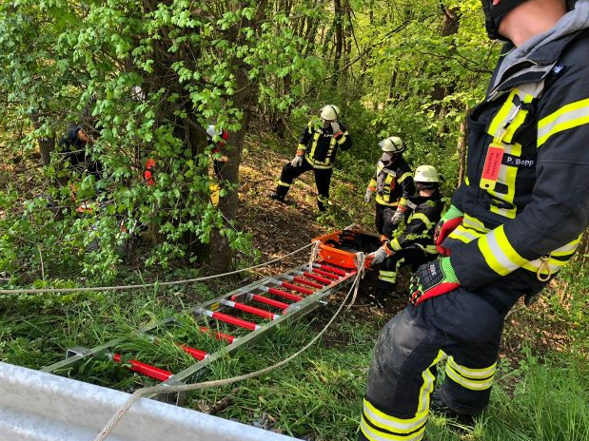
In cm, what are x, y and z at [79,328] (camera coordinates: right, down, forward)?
(-145, 73, 329)

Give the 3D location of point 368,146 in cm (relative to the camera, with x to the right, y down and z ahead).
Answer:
(178, -177, 1176)

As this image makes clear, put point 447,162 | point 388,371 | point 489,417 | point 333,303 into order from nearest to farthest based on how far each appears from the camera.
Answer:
point 388,371
point 489,417
point 333,303
point 447,162

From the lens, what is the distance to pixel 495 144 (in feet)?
6.47

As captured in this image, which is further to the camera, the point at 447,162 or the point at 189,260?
the point at 447,162

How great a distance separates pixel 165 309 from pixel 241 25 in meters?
2.26

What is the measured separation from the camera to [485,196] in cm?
209

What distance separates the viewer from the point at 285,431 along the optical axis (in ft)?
8.31

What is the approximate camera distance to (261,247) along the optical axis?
21.4ft

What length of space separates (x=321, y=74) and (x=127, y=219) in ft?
6.28

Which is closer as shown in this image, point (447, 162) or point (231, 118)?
point (231, 118)

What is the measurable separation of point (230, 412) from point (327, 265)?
10.4 feet

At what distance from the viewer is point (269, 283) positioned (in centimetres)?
487

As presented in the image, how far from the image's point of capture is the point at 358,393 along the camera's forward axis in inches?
117

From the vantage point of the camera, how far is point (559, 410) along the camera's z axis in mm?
2663

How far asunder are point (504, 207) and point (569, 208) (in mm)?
339

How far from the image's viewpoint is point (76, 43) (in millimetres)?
3387

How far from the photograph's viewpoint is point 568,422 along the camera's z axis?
2548 millimetres

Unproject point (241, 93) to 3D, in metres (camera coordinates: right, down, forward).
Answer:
(-0.46, -1.11, 4.28)

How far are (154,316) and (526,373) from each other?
261 centimetres

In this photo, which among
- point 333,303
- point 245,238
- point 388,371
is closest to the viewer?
point 388,371

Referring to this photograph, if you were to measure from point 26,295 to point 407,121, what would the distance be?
5.24m
